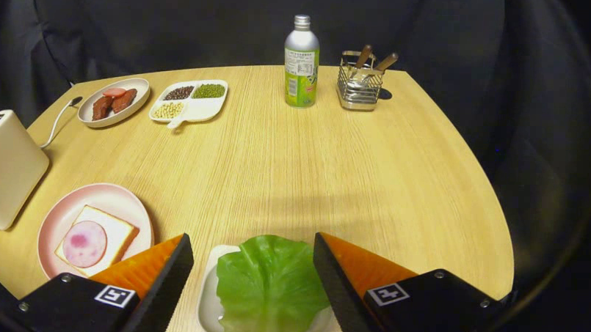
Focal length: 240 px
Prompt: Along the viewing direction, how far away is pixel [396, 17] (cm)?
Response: about 52.6 centimetres

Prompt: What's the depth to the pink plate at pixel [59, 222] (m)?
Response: about 0.220 metres

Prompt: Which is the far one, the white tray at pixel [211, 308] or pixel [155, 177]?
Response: pixel [155, 177]

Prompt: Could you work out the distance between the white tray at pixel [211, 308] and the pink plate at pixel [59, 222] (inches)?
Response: about 10.7 inches

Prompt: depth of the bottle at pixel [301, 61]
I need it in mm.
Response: about 381 millimetres

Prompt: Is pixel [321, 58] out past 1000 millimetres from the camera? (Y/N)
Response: N

